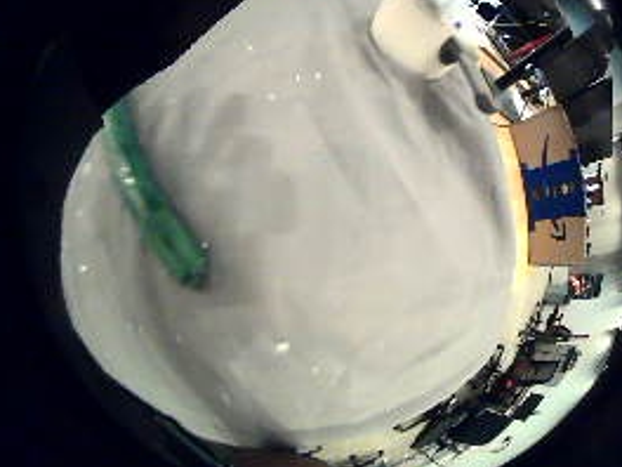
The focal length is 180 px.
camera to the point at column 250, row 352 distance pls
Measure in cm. I'd estimate 10.9 centimetres.
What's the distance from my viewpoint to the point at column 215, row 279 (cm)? 10.9 centimetres, roughly.
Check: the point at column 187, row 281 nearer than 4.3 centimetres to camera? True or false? false
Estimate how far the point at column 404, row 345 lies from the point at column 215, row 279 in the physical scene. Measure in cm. About 15.1 centimetres.
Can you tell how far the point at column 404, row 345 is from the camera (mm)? Close to 131 millimetres.
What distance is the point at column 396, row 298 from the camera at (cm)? It's about 13.3 centimetres away.
